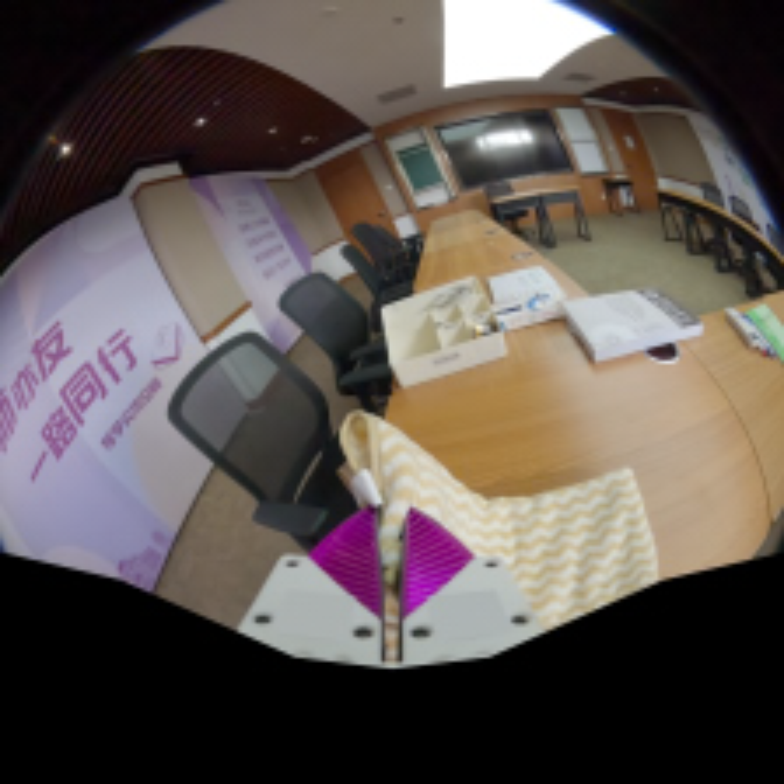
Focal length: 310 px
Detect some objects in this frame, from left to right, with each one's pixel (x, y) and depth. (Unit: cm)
- black mesh office chair: [246, 407]; 84.7 cm
- purple white banner: [260, 243]; 334.8 cm
- black mesh office chair: [316, 306]; 135.1 cm
- black mesh office chair: [383, 295]; 176.2 cm
- black mesh office chair: [390, 260]; 242.6 cm
- black mesh office chair: [411, 246]; 219.7 cm
- green chalkboard: [418, 162]; 431.1 cm
- white storage box: [428, 334]; 62.0 cm
- black mesh office chair: [505, 211]; 321.9 cm
- white thick book: [523, 299]; 63.5 cm
- white thick book: [624, 323]; 42.8 cm

